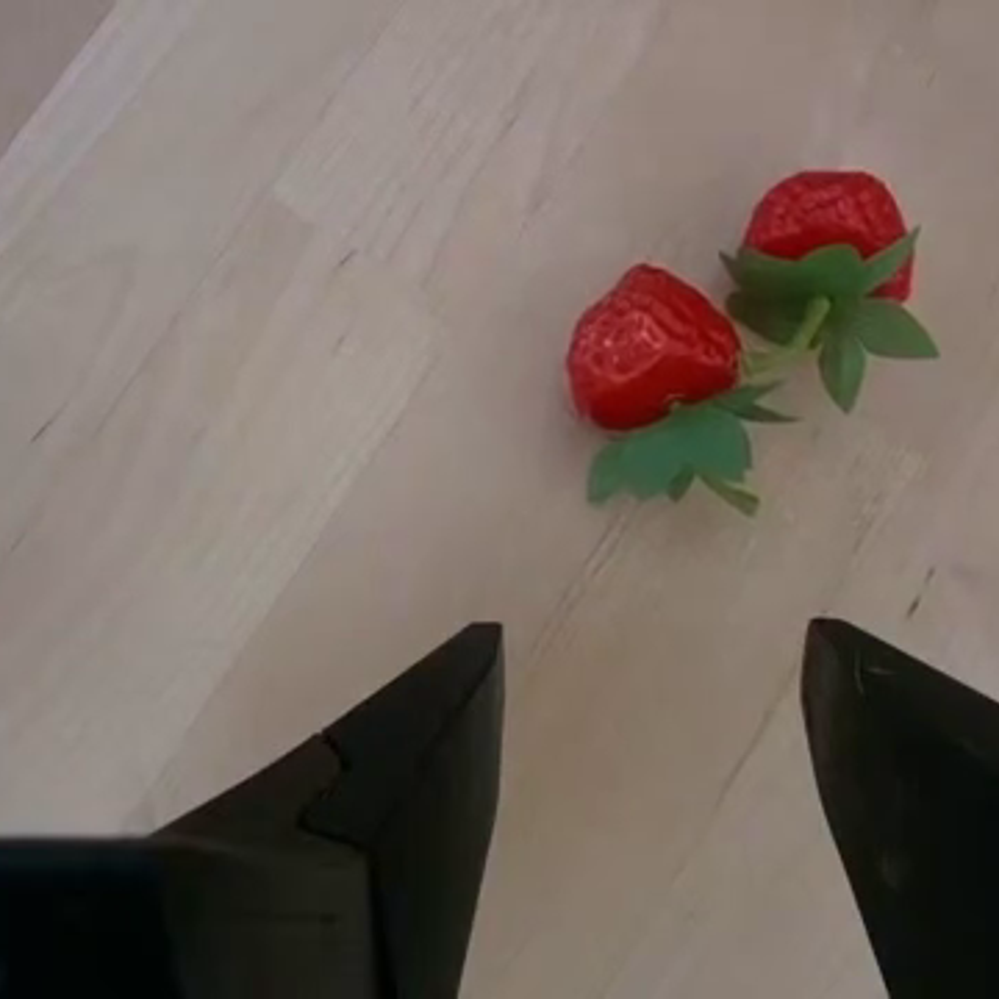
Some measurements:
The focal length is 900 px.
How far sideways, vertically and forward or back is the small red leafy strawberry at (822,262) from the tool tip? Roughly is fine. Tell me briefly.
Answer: Roughly 36 mm right, 43 mm up and 61 mm forward.
